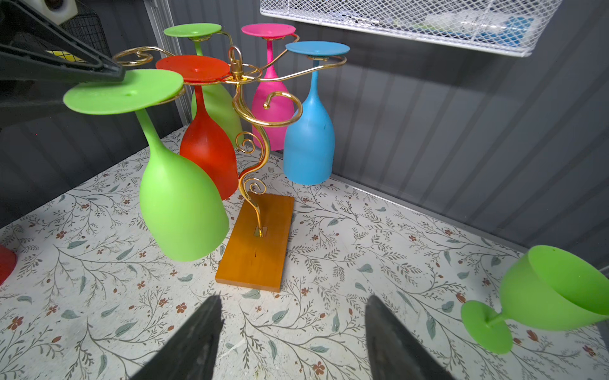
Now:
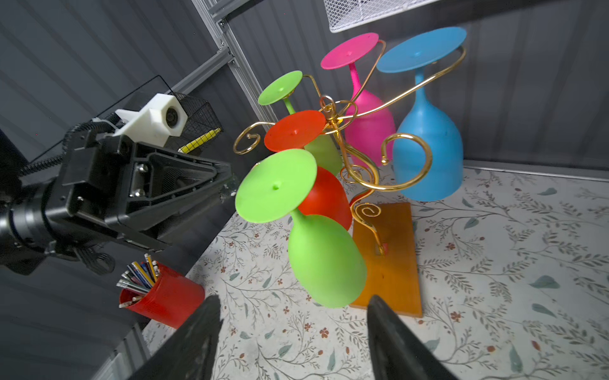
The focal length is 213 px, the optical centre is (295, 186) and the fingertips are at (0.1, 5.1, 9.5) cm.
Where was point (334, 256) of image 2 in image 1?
[192, 200]
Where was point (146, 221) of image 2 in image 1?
out of view
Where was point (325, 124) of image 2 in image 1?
[228, 75]
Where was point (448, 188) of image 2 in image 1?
[319, 176]
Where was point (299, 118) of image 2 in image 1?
[204, 61]
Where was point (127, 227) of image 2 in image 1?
out of view
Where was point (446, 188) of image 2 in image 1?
[317, 175]
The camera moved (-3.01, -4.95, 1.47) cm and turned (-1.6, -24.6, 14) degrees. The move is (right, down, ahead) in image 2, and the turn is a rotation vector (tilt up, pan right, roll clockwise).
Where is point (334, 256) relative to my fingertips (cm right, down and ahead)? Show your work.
Same point in image 1: (192, 200)
Lens distortion: small
With the camera's turn undone = (192, 200) rotated by (1.6, 24.6, -14) degrees = (295, 204)
Disparity in y = 204 − 256 = -52 px
Pixels from centre = 204 − 186 = 18 px
Depth = (focal length × move down − pixels from centre × move ahead) ÷ disparity = (213 × (-4.95) − 18 × 1.47) ÷ (-52) = (-1054.35 − 26.46) ÷ (-52) = -1080.81 ÷ (-52) = 20.8 cm
Right of the camera ≈ 3.8 cm
Down from the camera ≈ 6.3 cm
From the fingertips = (right, down, depth) − fingertips = (3.8, 6.3, 20.8) − (0.1, 5.1, 9.5) = (3.7, 1.2, 11.3) cm
Is that point where the fingertips would close? no
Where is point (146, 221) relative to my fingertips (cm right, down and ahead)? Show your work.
Same point in image 1: out of view, so can't triangulate
Depth by eye ≈ 15.3 cm
Right of the camera ≈ -10.6 cm
Down from the camera ≈ 2.4 cm
From the fingertips = (right, down, depth) − fingertips = (-10.6, 2.4, 15.3) − (0.1, 5.1, 9.5) = (-10.7, -2.7, 5.8) cm
Is that point where the fingertips would close? no
